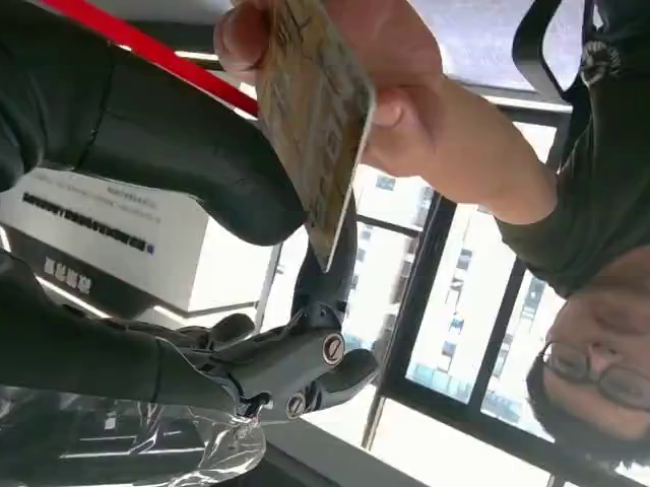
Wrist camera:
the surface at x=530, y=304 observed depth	317.7 centimeters.
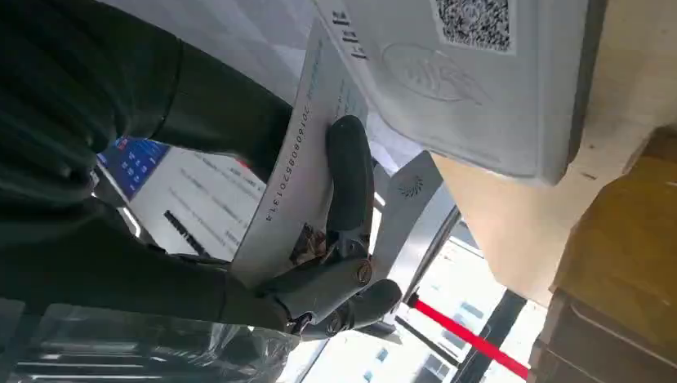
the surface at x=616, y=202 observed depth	11.5 centimeters.
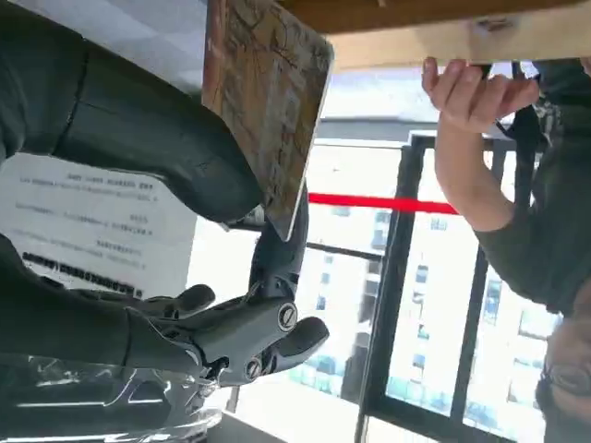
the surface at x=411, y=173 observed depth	345.6 centimeters.
